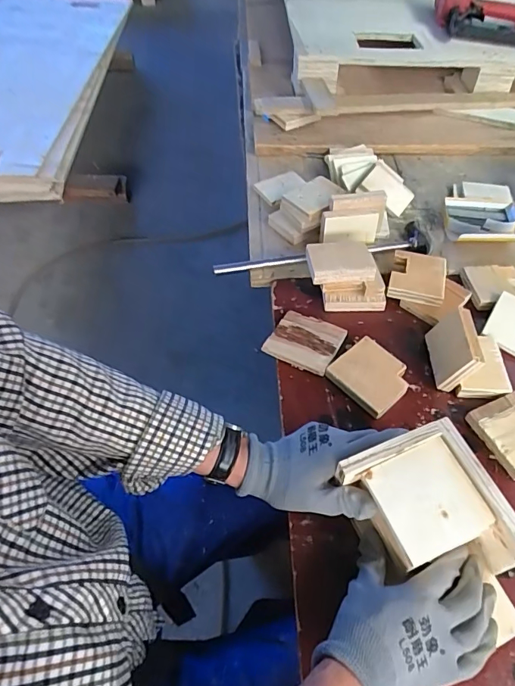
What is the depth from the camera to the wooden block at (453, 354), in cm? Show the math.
Opposite edges: (444, 316), (461, 382)
Physical size across the view ≈ 9.0 cm
Size in the image = √((461 - 444)² + (382 - 316)²) = 68 px
Focal length ≈ 450 px
Depth = focal length · physical size / size in the image = 450 · 9.0 / 68 = 59.6 cm
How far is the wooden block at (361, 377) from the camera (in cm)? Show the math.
Opposite edges: (342, 353), (398, 401)
Physical size across the view ≈ 9.7 cm
Size in the image = √((398 - 342)² + (401 - 353)²) = 74 px
Depth = focal length · physical size / size in the image = 450 · 9.7 / 74 = 59.0 cm
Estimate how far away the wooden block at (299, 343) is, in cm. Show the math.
Opposite edges: (274, 328), (336, 355)
Physical size across the view ≈ 9.3 cm
Size in the image = √((336 - 274)² + (355 - 328)²) = 68 px
Depth = focal length · physical size / size in the image = 450 · 9.3 / 68 = 61.5 cm
